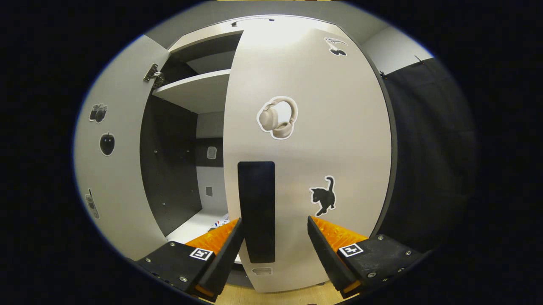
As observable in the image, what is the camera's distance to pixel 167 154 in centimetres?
31.4

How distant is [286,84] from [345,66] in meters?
0.117

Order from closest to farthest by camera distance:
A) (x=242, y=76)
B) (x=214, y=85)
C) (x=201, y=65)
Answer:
(x=242, y=76)
(x=214, y=85)
(x=201, y=65)

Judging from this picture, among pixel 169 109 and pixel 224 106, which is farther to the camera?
pixel 224 106

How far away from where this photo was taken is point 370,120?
0.150 meters

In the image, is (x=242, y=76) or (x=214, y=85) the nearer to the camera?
(x=242, y=76)

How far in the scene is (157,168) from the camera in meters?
0.267

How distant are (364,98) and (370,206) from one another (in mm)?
187

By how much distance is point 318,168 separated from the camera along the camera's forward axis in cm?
14.7

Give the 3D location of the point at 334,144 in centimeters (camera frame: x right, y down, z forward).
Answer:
(7.3, -1.5, 14.8)

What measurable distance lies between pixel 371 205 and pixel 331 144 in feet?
0.440

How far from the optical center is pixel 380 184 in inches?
6.08

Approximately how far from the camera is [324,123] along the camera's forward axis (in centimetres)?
14.6

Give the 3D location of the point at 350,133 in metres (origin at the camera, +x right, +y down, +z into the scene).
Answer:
(0.099, -0.032, 0.149)

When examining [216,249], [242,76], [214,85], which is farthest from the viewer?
[214,85]

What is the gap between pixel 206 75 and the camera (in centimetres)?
21.9

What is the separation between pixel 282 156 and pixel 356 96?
0.477ft

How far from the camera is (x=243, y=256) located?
0.486ft

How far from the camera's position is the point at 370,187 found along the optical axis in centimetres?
15.3

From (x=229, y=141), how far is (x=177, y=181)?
0.356 m

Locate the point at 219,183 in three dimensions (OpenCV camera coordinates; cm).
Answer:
(-20.3, 12.0, 48.0)

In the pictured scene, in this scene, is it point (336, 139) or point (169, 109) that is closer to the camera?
point (336, 139)

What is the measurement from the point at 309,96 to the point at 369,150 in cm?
11.6
